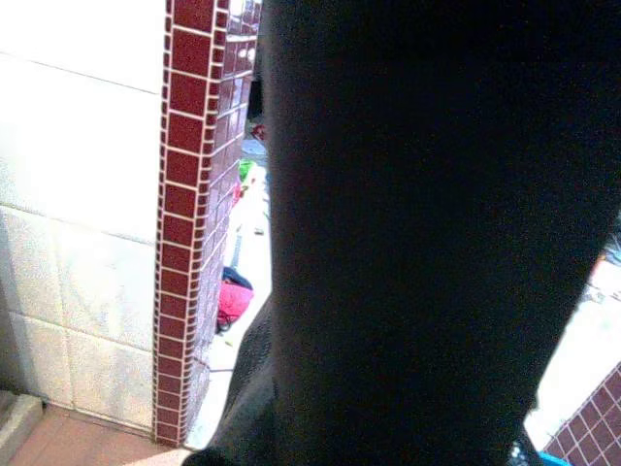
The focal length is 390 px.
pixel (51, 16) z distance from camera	45 cm
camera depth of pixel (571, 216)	7 cm
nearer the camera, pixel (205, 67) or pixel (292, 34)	pixel (292, 34)
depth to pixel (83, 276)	64 cm
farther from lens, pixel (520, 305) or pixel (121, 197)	pixel (121, 197)
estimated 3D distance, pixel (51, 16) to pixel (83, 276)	38 cm
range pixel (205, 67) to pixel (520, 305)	45 cm
